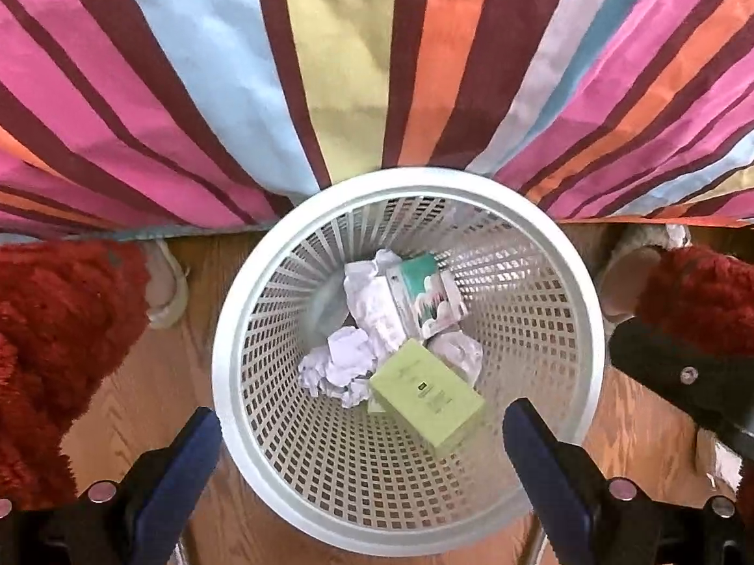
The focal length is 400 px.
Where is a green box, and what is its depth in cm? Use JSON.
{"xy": [413, 386], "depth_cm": 32.4}
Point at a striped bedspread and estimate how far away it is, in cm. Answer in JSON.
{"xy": [60, 60], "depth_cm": 7.8}
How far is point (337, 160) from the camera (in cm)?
18.3
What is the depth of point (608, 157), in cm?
17.8
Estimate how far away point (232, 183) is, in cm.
19.1
